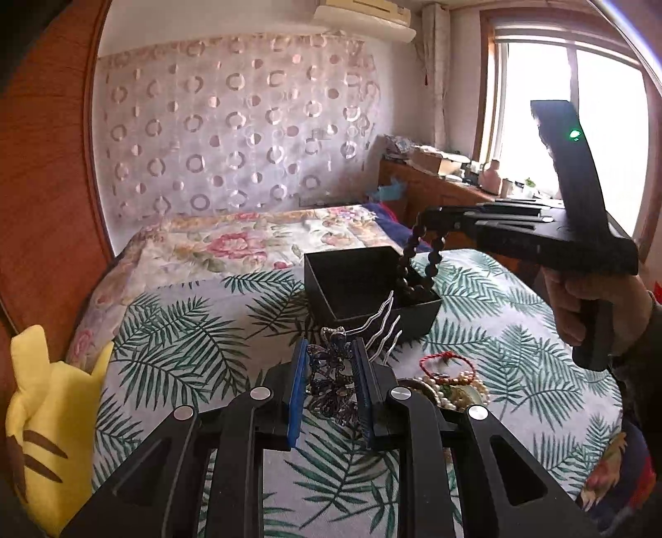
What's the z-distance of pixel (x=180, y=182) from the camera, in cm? Roughly 160.9 centimeters.
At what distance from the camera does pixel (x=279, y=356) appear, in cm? Roughly 25.5 centimeters.
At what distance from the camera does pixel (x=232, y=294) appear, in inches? Roughly 13.0 inches.
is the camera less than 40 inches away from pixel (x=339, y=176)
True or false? False.
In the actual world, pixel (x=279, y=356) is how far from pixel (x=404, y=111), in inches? Roughly 96.6 inches.
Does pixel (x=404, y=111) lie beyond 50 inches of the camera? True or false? True.
